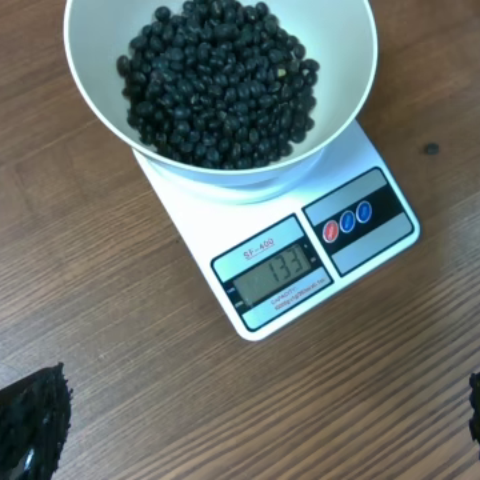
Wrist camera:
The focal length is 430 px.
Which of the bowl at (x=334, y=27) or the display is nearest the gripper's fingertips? The display.
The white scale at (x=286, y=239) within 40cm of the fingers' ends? Yes.
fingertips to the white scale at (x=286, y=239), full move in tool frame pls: 0.4cm right, 5.7cm down and 19.5cm forward.
